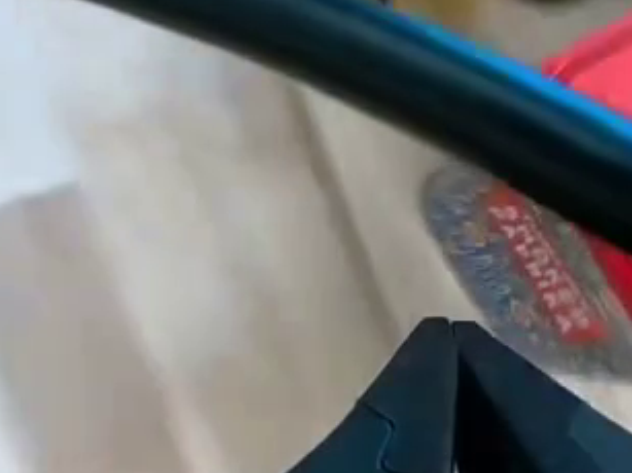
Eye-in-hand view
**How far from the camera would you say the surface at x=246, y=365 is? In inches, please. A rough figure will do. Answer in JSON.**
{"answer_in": 8}

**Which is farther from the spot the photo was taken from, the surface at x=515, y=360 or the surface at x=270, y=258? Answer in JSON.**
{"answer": "surface at x=270, y=258"}

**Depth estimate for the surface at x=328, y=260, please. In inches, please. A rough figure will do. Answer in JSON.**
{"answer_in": 9}

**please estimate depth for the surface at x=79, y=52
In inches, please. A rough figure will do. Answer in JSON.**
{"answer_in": 9}

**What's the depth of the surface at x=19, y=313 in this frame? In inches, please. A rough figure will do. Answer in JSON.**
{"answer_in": 8}

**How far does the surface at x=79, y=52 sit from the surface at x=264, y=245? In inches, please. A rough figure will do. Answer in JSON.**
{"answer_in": 3}

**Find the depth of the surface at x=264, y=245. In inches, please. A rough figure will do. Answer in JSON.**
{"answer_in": 9}

